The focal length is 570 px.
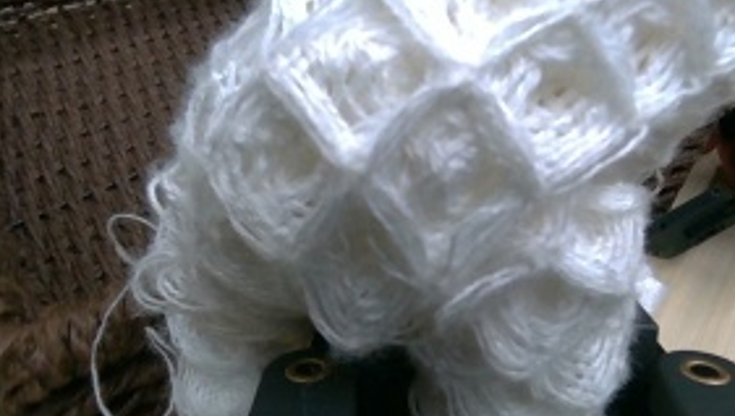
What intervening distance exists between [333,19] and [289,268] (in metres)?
0.029

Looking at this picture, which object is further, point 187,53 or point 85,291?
point 187,53

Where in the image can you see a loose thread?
(95, 359)

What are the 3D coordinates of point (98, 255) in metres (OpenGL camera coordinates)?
(-0.114, -0.020, -0.252)

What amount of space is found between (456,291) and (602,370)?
21 mm

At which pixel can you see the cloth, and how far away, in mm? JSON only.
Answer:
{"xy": [482, 189], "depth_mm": 59}

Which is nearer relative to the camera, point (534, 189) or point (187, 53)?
point (534, 189)

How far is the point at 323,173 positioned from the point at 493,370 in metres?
0.030

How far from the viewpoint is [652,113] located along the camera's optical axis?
0.190 feet

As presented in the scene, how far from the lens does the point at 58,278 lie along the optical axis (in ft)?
0.800

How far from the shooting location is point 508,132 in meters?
0.057

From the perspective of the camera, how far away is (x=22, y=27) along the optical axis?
392 mm

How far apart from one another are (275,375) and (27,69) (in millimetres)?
356

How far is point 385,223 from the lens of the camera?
0.200ft

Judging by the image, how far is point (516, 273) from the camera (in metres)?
0.061

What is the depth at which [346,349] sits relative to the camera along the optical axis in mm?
72

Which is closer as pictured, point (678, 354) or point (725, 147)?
point (678, 354)

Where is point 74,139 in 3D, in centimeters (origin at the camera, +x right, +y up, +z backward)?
(-15.1, 3.5, -31.1)

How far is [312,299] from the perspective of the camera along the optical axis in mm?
70
